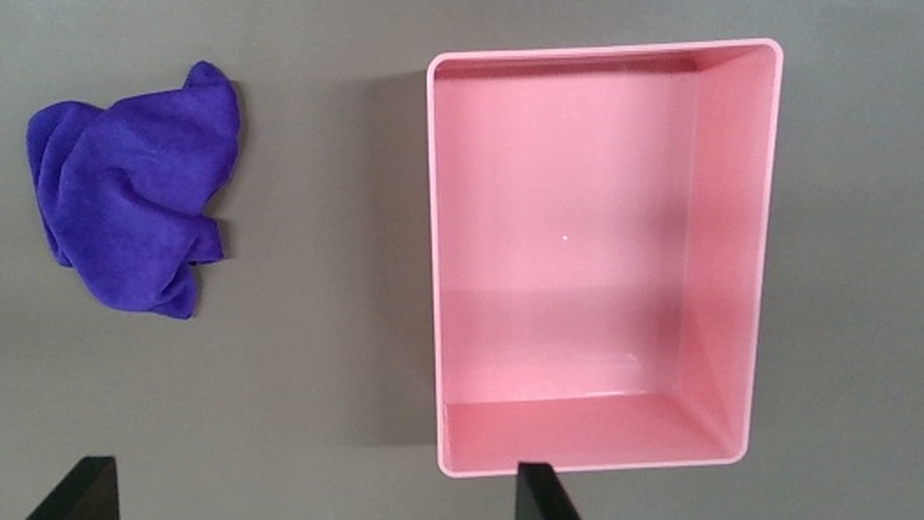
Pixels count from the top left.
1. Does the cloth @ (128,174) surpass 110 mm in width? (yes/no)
Yes
